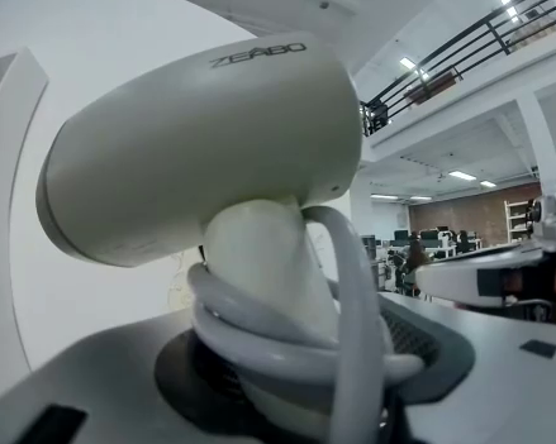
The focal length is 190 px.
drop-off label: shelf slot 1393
Question: Give me the range from the camera to the spot at x=492, y=210. Tell me briefly.
Answer: 3829 mm.

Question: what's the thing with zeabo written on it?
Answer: it looks like a pale hair dryer.

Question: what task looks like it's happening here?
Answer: handling a hair dryer

Question: how far the barrel at pixel x=200, y=152 from the spot at x=251, y=187
Answer in a sentence.
Answer: I get 25 mm.

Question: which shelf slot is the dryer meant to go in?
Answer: slot 1393

Question: Work out whether the spot at x=448, y=110 or the barrel at pixel x=200, y=152 is the more distant one. Answer in a sentence.
Answer: The spot at x=448, y=110 is more distant.

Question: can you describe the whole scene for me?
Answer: a pale hair dryer with its cord wrapped around the handle is up close, above a dark grey surface. behind it there's a white wall on the left and a big open workspace on the right, with desks and ceiling lights. an upper level with a black railing is visible at the top right.

